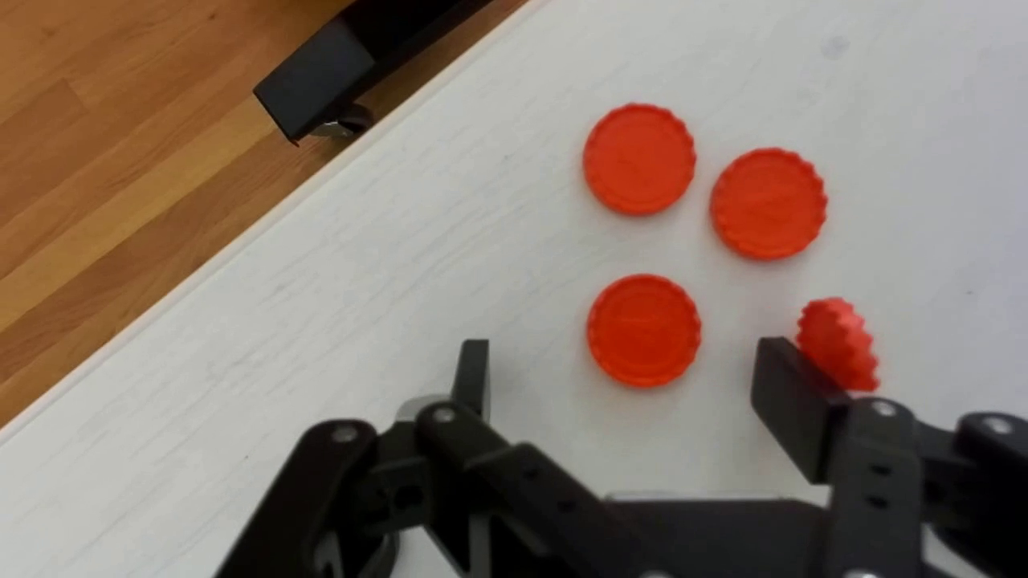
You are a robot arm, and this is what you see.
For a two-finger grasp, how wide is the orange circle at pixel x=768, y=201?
3.2 cm.
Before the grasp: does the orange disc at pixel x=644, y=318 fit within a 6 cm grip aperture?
Yes.
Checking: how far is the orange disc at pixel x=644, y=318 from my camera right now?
16.5 cm.
